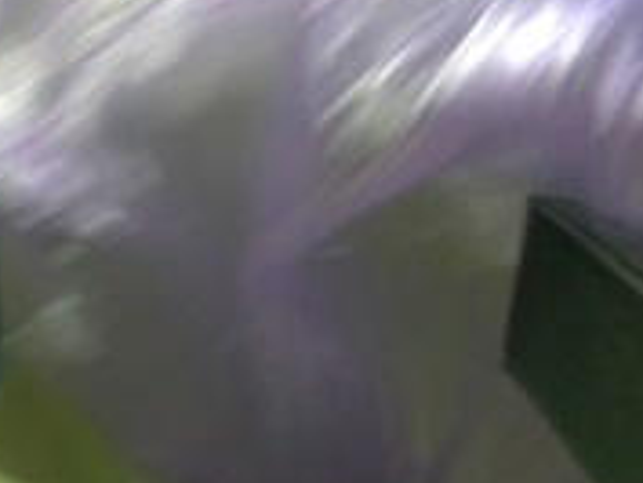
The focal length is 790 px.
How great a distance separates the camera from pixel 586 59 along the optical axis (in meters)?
0.094

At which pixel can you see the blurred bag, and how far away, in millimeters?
[368,70], 102 millimeters

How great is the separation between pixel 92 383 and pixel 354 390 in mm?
49

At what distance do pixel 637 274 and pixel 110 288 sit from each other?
0.262ft

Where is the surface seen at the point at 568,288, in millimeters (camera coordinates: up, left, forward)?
(-5, -28, 96)

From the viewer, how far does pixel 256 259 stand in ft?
0.396

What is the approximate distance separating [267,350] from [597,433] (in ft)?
0.176

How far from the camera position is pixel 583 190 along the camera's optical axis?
10.1 cm

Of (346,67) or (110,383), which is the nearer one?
(346,67)

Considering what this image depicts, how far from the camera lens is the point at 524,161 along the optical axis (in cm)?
10.0

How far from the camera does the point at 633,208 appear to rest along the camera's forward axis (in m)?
0.099

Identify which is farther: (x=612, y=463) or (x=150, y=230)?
(x=150, y=230)

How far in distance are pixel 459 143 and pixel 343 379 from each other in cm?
4.6

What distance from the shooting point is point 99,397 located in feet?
0.470

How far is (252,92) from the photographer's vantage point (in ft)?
0.372

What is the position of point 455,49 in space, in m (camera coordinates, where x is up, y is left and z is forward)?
(0.023, -0.016, 0.099)

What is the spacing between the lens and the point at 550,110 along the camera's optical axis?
0.315ft

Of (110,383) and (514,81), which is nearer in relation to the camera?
(514,81)
